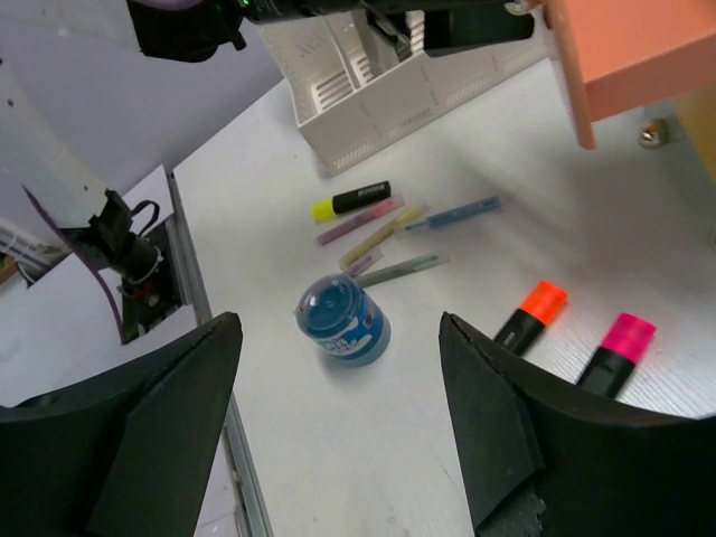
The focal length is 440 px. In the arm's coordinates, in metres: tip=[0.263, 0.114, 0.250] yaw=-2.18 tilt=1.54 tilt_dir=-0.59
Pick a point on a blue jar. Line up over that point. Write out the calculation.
Blue jar: pixel (337, 313)
Where the gripper would land: (489, 474)
Error right in the image ≈ -0.094 m
Error up in the image ≈ 0.123 m
Image right, in the arm's axes = (cos(yaw), sin(yaw)) = (cos(-2.18), sin(-2.18)) = (-0.572, -0.820)
Image up, in the arm's axes = (-sin(yaw), cos(yaw)) = (0.820, -0.572)
Move = error right × image right + error up × image up = -0.094 × (-0.572, -0.820) + 0.123 × (0.820, -0.572) = (0.155, 0.007) m
Goal = tip + move = (0.263, 0.114) + (0.155, 0.007) = (0.418, 0.121) m
Distance to move = √(0.155² + 0.007²) = 0.155 m
Lined up before moving (within 0.02 m)? 0.155 ≥ 0.02, so no
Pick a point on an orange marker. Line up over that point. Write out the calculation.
Orange marker: pixel (540, 308)
Where the gripper would land: (489, 474)
Error right in the image ≈ 0.065 m
Error up in the image ≈ 0.115 m
Image right, in the arm's axes = (cos(yaw), sin(yaw)) = (cos(-2.18), sin(-2.18)) = (-0.572, -0.820)
Image up, in the arm's axes = (-sin(yaw), cos(yaw)) = (0.820, -0.572)
Move = error right × image right + error up × image up = 0.065 × (-0.572, -0.820) + 0.115 × (0.820, -0.572) = (0.057, -0.119) m
Goal = tip + move = (0.263, 0.114) + (0.057, -0.119) = (0.320, -0.005) m
Distance to move = √(0.057² + (-0.119)²) = 0.132 m
Lined up before moving (within 0.02 m)? 0.132 ≥ 0.02, so no
